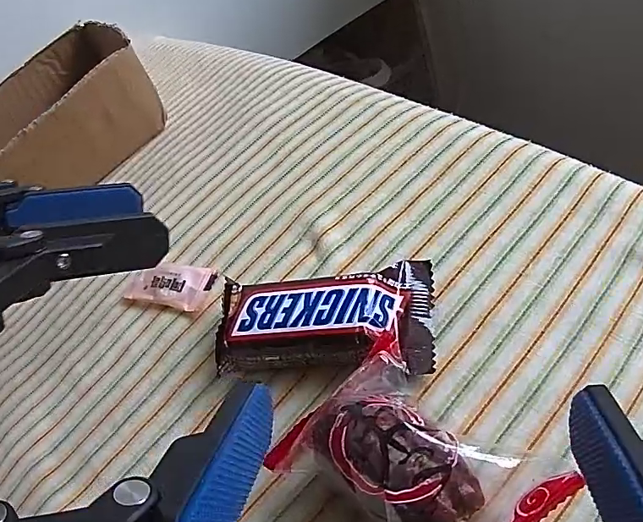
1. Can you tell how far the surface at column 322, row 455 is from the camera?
approximately 13.2 cm
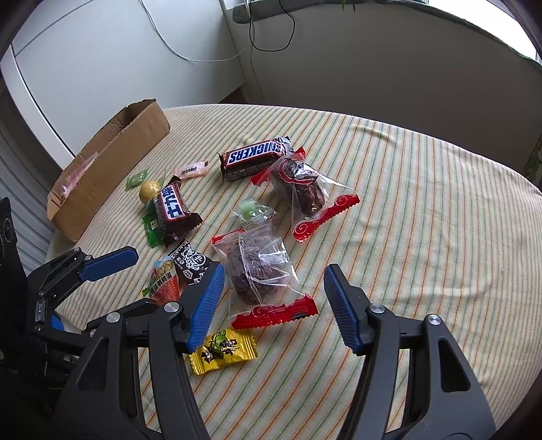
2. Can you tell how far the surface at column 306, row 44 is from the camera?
approximately 45.6 cm
